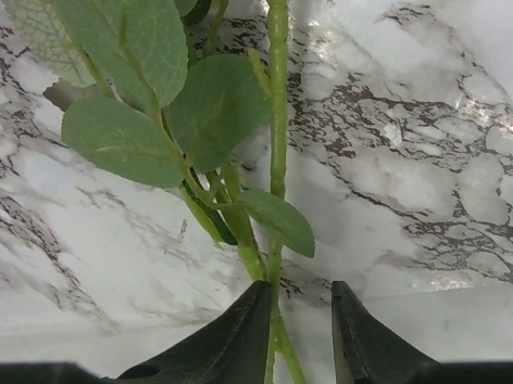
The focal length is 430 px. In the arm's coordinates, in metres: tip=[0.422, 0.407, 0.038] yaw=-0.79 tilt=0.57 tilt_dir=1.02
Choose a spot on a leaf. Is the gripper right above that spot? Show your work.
Leaf: pixel (104, 130)
Going straight down, the gripper lands at: (307, 270)
Offset right in the picture ≈ -0.052 m
Offset up in the picture ≈ 0.056 m
Picture right, in the arm's axes = (cos(yaw), sin(yaw)) = (cos(-0.79), sin(-0.79)) = (0.704, -0.710)
Picture up, in the arm's axes = (-sin(yaw), cos(yaw)) = (0.710, 0.704)
Move = offset right × picture right + offset up × picture up = -0.052 × (0.704, -0.710) + 0.056 × (0.710, 0.704) = (0.003, 0.076) m
New position = tip + move = (0.422, 0.407) + (0.003, 0.076) = (0.425, 0.483) m
Length of the move = √(0.003² + 0.076²) = 0.076 m
Lined up (within 0.02 m)? 0.076 ≥ 0.02, so no
